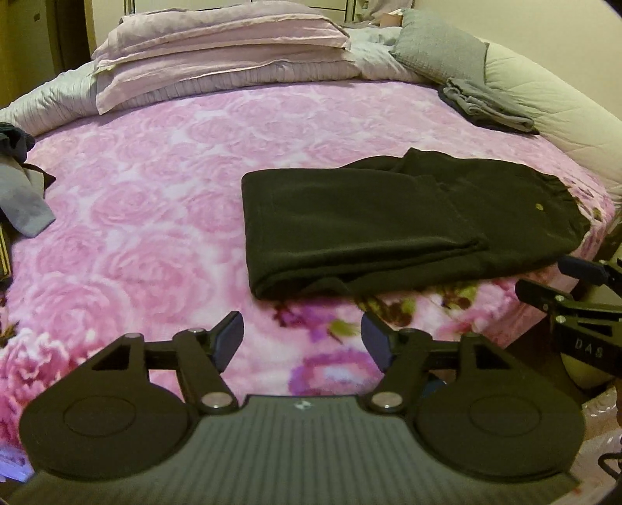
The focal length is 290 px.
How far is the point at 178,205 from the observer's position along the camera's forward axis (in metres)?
0.363

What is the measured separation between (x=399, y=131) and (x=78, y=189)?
26.51 inches

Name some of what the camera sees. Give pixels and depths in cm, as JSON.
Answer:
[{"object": "pink rose bedspread", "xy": [156, 187], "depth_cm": 39.7}]

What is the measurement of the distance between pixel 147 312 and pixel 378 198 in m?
0.292

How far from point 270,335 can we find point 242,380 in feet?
0.158

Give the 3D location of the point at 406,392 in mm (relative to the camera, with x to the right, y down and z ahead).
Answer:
(26, 36, 62)

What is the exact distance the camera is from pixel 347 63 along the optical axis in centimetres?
78.7

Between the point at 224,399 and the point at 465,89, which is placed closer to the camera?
the point at 224,399

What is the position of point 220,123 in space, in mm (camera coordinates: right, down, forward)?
(-179, -266, 568)

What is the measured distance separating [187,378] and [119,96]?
818 millimetres

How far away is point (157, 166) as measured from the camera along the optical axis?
1.449ft

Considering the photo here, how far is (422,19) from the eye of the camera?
0.851 m

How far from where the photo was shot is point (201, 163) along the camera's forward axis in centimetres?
44.6

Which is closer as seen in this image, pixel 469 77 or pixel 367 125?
pixel 367 125

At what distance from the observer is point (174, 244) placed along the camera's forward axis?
1.019 feet

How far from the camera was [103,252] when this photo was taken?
0.967 feet

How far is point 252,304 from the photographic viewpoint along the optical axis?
262mm

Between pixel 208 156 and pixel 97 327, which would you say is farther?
pixel 208 156
